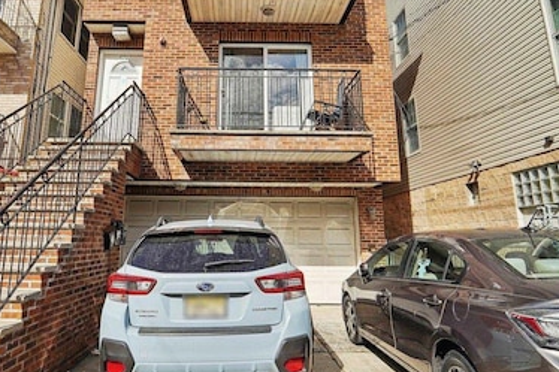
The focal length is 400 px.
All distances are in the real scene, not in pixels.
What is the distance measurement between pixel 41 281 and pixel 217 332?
6.26 ft

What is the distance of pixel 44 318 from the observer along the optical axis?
380 centimetres

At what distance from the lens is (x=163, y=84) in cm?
806

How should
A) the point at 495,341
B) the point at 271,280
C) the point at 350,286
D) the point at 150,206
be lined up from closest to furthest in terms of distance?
the point at 495,341, the point at 271,280, the point at 350,286, the point at 150,206

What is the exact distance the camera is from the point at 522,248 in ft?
11.2

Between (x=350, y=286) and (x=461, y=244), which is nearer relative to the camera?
(x=461, y=244)

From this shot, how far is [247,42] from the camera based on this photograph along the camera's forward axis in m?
8.55

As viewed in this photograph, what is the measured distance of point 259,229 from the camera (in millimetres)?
3866

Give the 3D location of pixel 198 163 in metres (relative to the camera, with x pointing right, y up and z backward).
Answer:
(-1.66, 0.47, -7.87)

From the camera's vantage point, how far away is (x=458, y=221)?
10.3 meters

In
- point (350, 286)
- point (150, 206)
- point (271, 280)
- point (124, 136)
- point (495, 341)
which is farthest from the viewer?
point (150, 206)

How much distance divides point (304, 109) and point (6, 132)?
6950 millimetres

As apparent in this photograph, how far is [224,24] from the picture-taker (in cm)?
847

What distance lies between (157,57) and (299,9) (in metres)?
3.17

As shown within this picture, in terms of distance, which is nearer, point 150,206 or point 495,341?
point 495,341

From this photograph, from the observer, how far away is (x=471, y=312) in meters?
3.05

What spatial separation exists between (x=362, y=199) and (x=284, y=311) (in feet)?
18.1

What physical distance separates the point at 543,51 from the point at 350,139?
410 cm

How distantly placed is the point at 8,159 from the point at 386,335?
8.75m

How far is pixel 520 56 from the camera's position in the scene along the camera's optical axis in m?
8.28

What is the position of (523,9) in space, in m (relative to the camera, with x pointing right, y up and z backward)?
(4.86, 3.58, -8.21)

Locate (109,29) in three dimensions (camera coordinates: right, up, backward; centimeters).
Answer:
(-383, 353, -834)

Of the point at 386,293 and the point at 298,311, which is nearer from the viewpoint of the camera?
the point at 298,311
